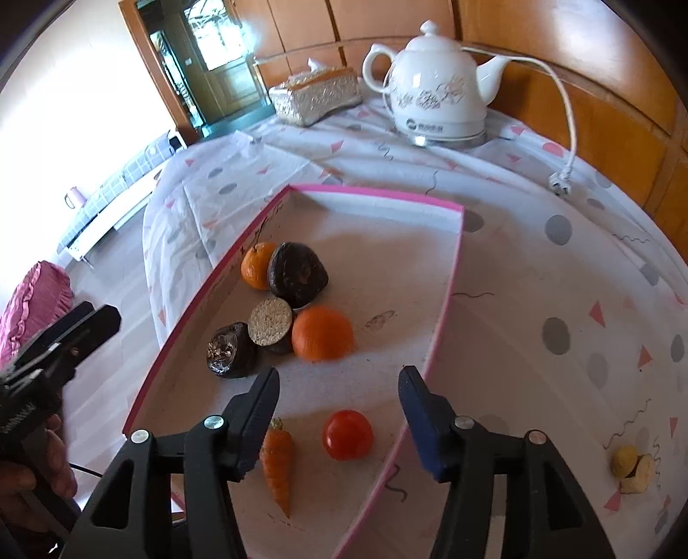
Which sits in front relative to the camera, the white electric kettle or the orange tangerine? Return JSON.
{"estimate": "orange tangerine"}

Grasp planning: width of the orange tangerine? [meters] Return JSON.
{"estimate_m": 0.039}

What's farther from the viewpoint: the silver tissue box or the red tomato? Return JSON.
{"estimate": "silver tissue box"}

Camera distance of the small carrot? [meters] Return JSON.
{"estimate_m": 0.134}

